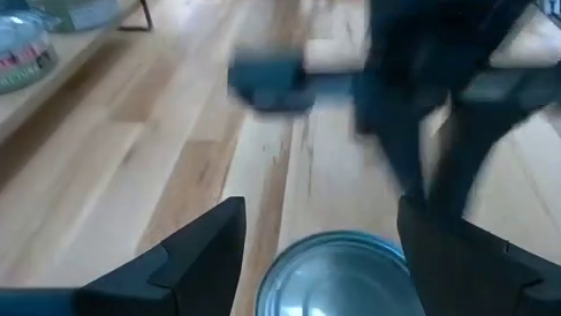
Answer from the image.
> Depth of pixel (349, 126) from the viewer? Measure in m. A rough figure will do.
Its depth is about 0.32 meters.
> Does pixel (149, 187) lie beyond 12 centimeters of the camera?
Yes
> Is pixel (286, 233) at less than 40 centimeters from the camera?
Yes
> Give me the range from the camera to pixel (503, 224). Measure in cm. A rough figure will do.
Pixel (503, 224) sits about 24 centimeters away.
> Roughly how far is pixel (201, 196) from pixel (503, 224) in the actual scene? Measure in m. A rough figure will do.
Best guess: 0.20 meters.
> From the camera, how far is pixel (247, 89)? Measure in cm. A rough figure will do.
I'd estimate 17 centimeters.
